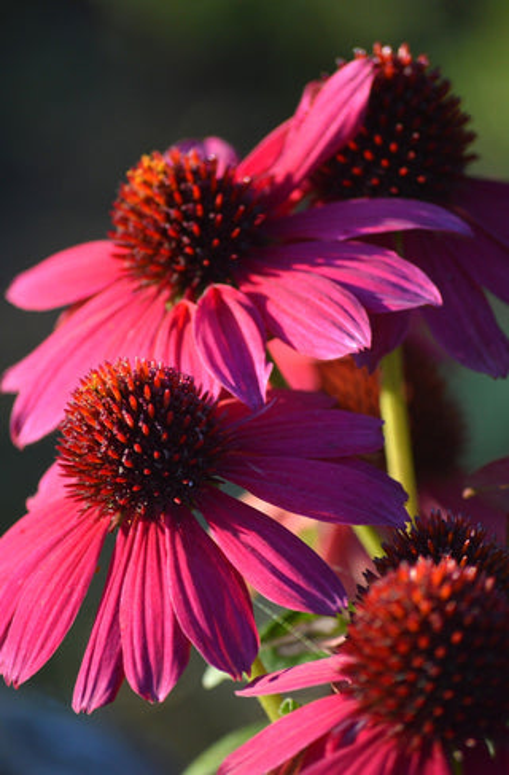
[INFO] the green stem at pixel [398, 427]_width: 0.2in
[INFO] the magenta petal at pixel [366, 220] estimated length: 1.6in
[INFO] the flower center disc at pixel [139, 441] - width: 1.2in
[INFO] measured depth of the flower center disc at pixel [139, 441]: 12.2in
